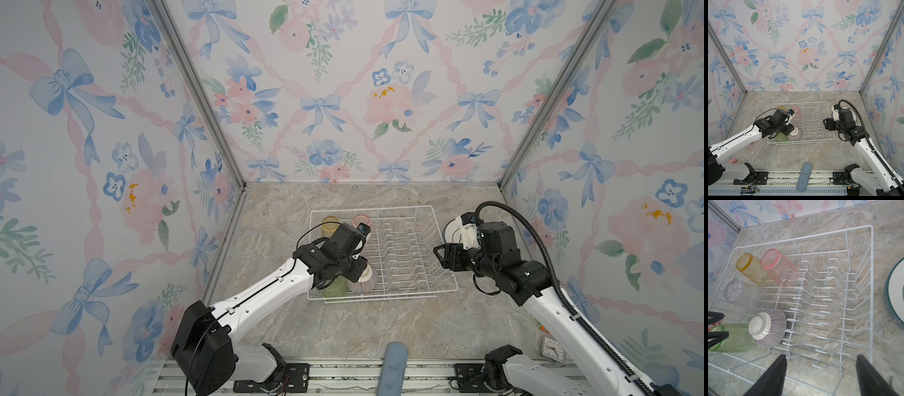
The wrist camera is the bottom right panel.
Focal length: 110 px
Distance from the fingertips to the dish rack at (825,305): 0.24 meters.
